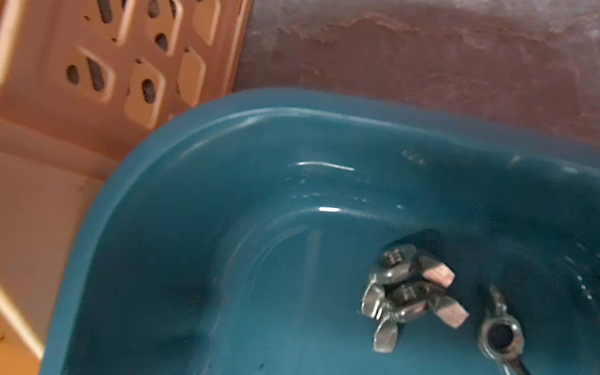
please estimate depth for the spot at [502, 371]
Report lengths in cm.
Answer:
I'd estimate 14 centimetres.
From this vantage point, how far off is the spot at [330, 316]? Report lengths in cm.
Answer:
15 centimetres or so.
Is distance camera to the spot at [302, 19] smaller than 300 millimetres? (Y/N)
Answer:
Y
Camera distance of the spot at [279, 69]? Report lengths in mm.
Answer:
173 millimetres.
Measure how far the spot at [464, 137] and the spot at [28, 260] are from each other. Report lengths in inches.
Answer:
I get 4 inches.
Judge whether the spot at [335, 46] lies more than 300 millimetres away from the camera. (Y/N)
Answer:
N
